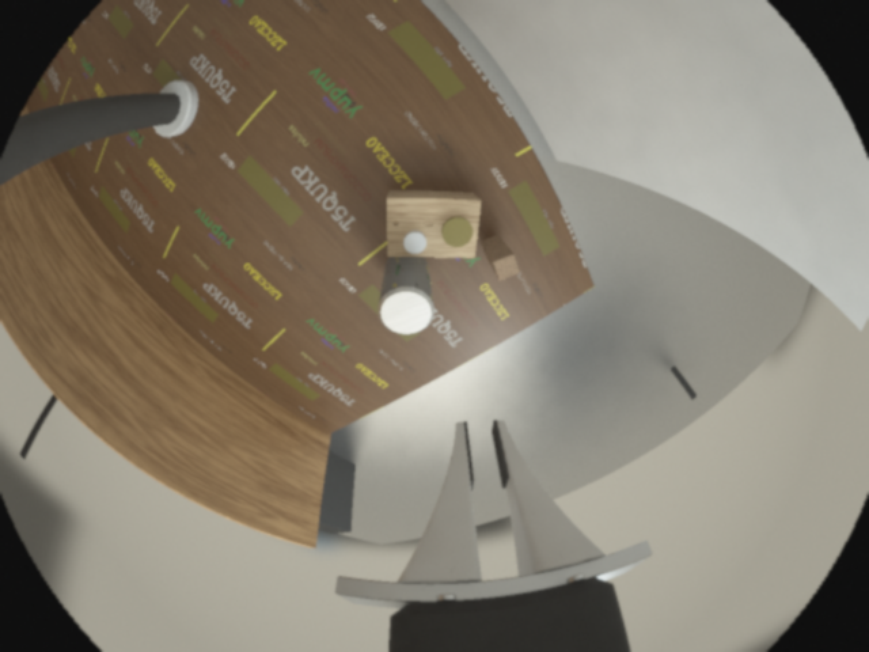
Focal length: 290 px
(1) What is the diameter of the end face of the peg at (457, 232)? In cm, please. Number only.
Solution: 3.9
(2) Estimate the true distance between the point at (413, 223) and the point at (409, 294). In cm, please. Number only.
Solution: 9.3
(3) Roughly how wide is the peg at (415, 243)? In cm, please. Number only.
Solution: 2.8
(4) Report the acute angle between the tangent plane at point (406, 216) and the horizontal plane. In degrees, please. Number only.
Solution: 1
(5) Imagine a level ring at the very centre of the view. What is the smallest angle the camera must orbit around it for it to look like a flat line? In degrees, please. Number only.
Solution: 53
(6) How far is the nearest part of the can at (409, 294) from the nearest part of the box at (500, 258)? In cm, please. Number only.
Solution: 8.5
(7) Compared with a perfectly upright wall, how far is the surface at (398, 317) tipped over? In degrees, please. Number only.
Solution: 90
